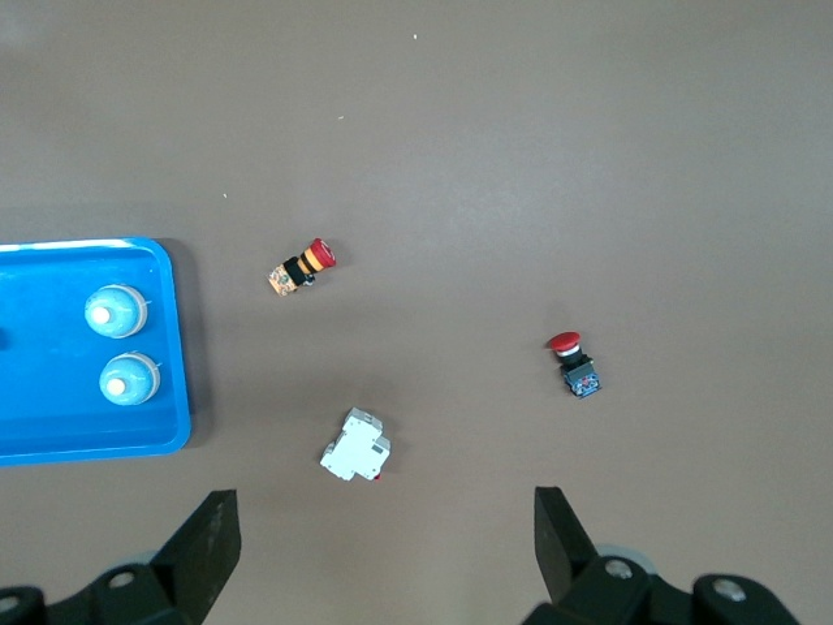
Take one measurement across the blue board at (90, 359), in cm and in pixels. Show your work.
Physical span: about 25.6 cm
Edges: (83, 242), (96, 457)
Span in pixels = sqrt((96 - 83)^2 + (457 - 242)^2) = 215 px
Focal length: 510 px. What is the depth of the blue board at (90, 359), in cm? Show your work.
Depth = focal length * physical span / span in pixels = 510 * 25.6 / 215 = 60.7 cm
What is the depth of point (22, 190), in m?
0.593
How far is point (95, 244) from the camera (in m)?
0.571
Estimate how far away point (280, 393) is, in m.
0.639
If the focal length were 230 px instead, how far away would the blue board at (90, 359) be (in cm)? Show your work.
Depth = focal length * physical span / span in pixels = 230 * 25.6 / 215 = 27.4 cm
